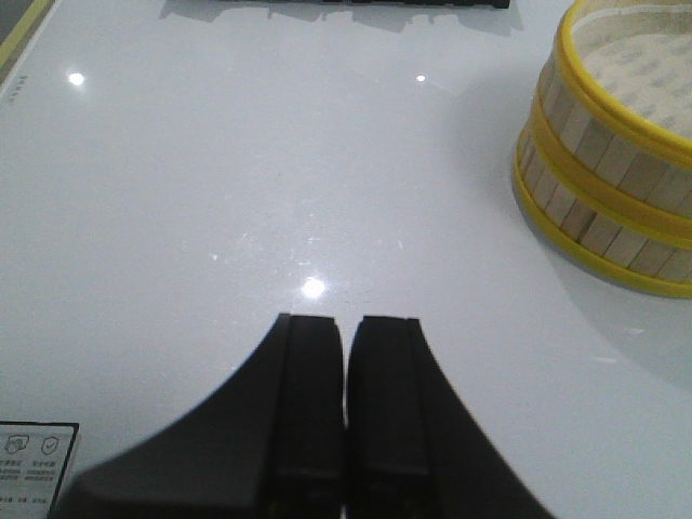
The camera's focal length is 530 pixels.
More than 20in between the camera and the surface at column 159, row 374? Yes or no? No.
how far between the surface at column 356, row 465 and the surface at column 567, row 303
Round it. 14in.
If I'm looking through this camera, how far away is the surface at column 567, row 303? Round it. 15in.
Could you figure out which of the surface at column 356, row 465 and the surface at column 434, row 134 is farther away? The surface at column 434, row 134.
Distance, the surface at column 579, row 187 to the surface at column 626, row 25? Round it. 6in.
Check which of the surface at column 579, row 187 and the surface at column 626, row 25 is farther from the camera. The surface at column 626, row 25.
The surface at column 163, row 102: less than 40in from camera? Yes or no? Yes.
